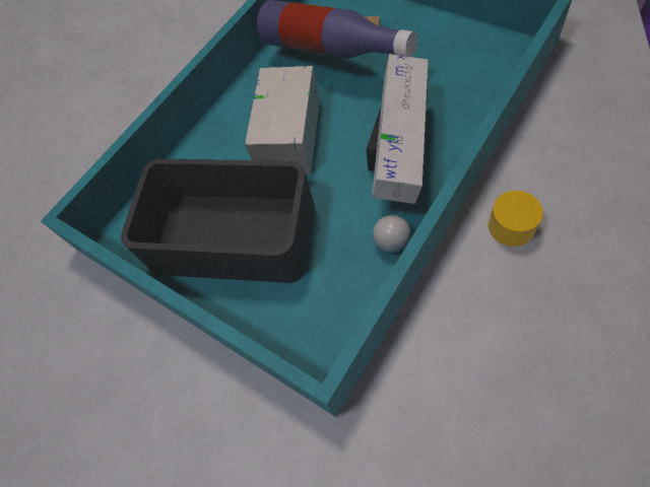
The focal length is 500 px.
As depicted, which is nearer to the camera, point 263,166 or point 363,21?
point 263,166

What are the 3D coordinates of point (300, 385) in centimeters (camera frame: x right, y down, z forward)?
(-2.3, 13.0, 45.9)

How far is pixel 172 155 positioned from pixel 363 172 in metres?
0.27

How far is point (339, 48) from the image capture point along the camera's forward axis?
0.65 m

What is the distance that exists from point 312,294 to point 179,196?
23.2 centimetres

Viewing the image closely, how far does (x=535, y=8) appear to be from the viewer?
2.225 feet

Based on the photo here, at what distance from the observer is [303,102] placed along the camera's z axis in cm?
62.6

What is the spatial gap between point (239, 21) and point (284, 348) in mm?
462

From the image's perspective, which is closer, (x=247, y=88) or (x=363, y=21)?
(x=363, y=21)

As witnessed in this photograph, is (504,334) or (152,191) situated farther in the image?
(152,191)

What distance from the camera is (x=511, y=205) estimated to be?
557 mm

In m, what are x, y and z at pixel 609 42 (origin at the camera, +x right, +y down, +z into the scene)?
(0.394, -0.279, 0.694)

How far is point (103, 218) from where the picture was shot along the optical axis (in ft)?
2.13

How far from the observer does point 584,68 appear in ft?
2.23

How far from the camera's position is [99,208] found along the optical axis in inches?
25.07

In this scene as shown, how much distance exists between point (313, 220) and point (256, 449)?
269mm

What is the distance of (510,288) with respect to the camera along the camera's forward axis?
55.2cm
